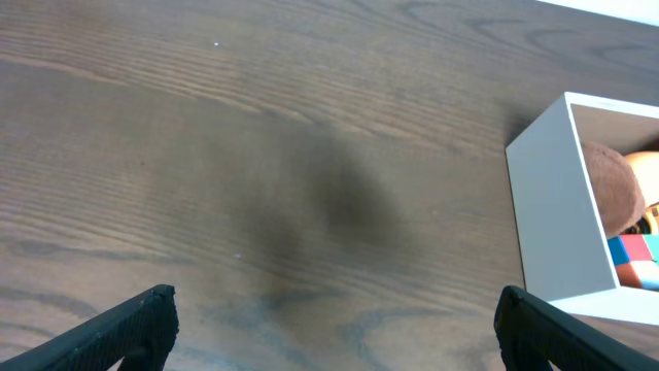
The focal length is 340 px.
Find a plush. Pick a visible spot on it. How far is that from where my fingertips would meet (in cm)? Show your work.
Where the fingertips would meet: at (328, 304), depth ≈ 9.5 cm
Plush: at (616, 189), depth ≈ 29.7 cm
Ahead = object depth − fingertip depth = 29.7 − 9.5 = 20.2 cm
Right of the fingertips ≈ 25.6 cm
Down from the fingertips ≈ -3.1 cm
Distance = √(ahead² + right² + down²) = √(20.2² + 25.6² + (-3.1)²) = 32.8 cm
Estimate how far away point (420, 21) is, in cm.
49.7
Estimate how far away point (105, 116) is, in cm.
36.3
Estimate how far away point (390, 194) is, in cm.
36.2
